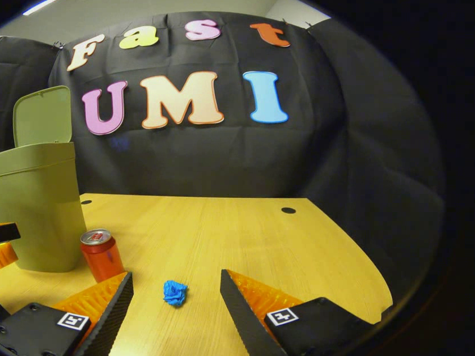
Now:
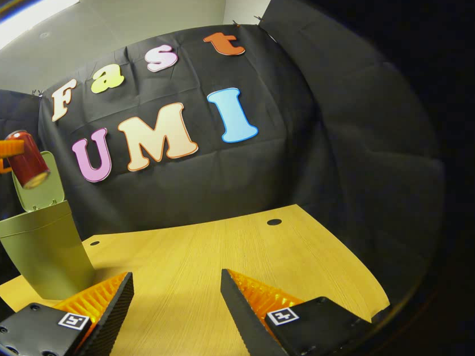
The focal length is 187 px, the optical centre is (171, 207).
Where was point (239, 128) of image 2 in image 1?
[269, 111]
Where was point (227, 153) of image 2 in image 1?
[252, 131]
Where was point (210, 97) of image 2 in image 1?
[246, 75]
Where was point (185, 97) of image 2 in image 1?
[220, 69]
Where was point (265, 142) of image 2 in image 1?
[292, 130]
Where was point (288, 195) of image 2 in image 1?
[300, 188]
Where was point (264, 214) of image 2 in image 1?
[277, 201]
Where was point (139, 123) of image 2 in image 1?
[165, 82]
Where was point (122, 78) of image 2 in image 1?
[156, 39]
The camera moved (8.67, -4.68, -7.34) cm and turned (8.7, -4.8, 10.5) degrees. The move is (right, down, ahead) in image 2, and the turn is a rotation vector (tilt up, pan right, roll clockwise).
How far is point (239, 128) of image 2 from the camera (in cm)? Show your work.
Match in image 1: (269, 111)
Lens distortion: too large to triangulate
Depth ≈ 70.1 cm
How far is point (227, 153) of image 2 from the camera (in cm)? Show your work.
Match in image 1: (252, 131)
Lens distortion: too large to triangulate
Depth ≈ 74.1 cm
